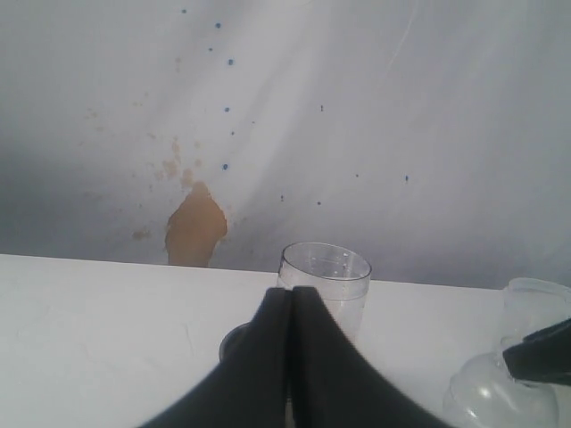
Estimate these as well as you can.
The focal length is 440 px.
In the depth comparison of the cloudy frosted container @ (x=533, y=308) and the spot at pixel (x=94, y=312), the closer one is the cloudy frosted container @ (x=533, y=308).
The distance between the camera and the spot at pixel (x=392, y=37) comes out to 29.2 inches.
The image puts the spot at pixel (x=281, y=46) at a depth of 29.1 inches.
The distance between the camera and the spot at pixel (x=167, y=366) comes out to 18.6 inches.
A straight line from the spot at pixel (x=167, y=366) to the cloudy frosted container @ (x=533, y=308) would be 14.7 inches long.
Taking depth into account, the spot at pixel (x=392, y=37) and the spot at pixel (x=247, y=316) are 20.1 inches apart.
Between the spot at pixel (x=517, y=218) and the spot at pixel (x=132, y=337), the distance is 28.4 inches.
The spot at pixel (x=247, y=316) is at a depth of 23.5 inches.
